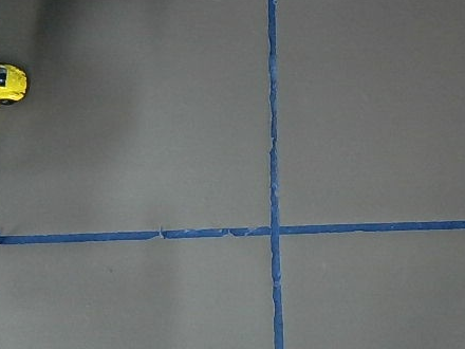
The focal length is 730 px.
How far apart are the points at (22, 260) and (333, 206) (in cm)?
35.2
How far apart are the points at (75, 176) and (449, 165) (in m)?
0.441
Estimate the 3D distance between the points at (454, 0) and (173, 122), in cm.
40.2
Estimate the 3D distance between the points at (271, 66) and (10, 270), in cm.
38.5
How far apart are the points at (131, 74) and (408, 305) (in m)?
0.437
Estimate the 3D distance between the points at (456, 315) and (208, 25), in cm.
47.1
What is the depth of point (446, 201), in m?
0.856
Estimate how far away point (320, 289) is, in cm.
81.0
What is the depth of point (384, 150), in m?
0.881
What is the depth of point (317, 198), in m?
0.850
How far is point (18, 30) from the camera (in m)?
0.927
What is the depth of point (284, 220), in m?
0.839
